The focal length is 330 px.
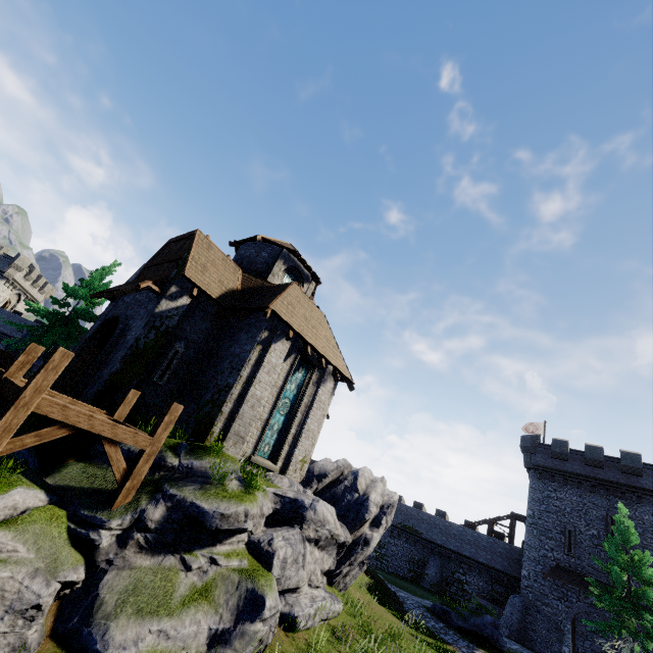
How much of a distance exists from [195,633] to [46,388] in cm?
643

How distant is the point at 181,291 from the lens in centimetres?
1380

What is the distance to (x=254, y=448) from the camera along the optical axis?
13.3 meters

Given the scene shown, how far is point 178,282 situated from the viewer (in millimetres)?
13688

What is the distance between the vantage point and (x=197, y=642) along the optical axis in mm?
7430

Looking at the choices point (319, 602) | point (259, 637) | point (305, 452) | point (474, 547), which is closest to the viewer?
point (259, 637)

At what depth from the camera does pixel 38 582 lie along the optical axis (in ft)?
20.3

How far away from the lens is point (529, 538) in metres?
29.9

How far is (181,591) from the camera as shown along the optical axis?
25.5 feet

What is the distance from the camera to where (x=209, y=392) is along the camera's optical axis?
13141mm

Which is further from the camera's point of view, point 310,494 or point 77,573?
point 310,494

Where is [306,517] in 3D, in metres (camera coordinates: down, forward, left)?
(6.83, 11.65, 0.71)

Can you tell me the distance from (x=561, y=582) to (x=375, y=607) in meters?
20.8

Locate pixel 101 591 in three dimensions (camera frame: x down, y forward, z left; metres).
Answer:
(5.77, 7.12, 4.91)

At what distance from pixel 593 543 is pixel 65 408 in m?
38.5

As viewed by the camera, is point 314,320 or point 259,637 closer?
point 259,637

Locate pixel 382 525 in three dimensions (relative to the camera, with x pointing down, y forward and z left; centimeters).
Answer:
(974, 1595, -272)

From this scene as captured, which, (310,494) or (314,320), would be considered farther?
(314,320)

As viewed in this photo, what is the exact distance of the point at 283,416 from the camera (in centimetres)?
1475

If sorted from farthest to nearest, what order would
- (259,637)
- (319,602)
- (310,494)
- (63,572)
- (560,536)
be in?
1. (560,536)
2. (310,494)
3. (319,602)
4. (259,637)
5. (63,572)

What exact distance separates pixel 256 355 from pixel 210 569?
7083 millimetres

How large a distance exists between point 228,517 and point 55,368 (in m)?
5.54

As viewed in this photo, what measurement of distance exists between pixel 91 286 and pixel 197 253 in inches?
527
